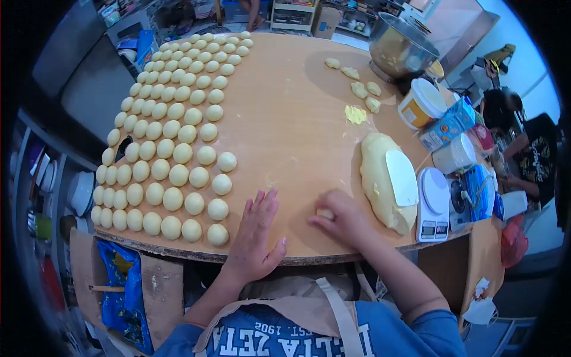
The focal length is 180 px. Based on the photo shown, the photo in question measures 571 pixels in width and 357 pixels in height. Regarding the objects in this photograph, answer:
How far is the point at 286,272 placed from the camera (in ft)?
1.25

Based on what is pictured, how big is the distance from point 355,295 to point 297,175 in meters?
0.28

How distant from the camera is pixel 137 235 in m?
0.28

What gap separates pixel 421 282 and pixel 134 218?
57.9cm

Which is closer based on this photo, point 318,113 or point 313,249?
point 313,249

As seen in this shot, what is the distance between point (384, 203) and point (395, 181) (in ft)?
0.17

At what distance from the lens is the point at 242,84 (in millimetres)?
416

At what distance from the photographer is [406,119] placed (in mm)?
444

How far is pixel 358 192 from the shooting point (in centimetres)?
36.8

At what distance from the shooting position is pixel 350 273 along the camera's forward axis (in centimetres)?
39.5

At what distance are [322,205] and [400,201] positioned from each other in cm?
16.5

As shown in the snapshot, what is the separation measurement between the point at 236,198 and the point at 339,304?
254mm

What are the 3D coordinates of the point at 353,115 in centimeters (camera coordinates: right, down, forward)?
(16.4, -17.8, 42.6)

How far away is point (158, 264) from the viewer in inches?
11.98

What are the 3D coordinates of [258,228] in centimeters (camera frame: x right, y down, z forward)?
(-4.3, 6.0, 24.6)

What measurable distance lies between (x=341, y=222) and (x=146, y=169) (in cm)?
41.7

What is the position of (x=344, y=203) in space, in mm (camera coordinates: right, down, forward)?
(90, 30, 294)

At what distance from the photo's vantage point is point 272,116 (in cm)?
39.4

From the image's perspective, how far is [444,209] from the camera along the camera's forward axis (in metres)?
0.36
